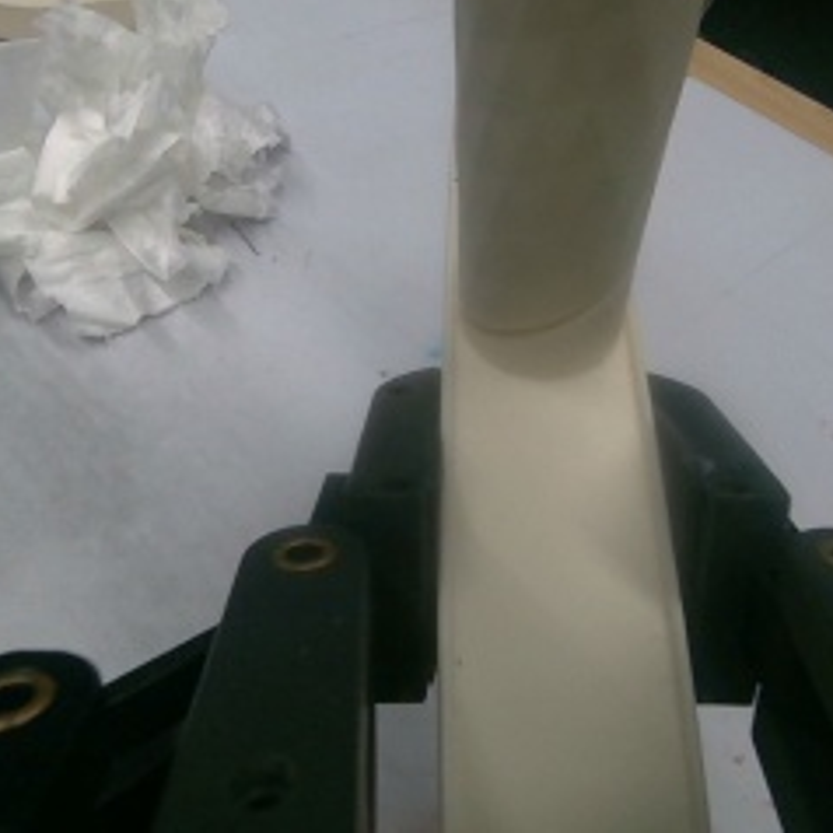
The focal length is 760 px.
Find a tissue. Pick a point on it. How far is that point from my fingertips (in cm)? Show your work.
Where the fingertips would meet: at (531, 457), depth ~ 11.2 cm
Tissue: at (113, 152), depth ~ 22.7 cm
Forward = object depth - fingertip depth = 22.7 - 11.2 = 11.5 cm
Right of the fingertips ~ -11.6 cm
Down from the fingertips ~ -8.5 cm
Distance = sqrt(forward**2 + right**2 + down**2) = sqrt(11.5**2 + (-11.6)**2 + (-8.5)**2) = 18.4 cm
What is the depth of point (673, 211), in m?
0.339
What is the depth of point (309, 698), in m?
0.055
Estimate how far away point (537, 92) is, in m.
0.073
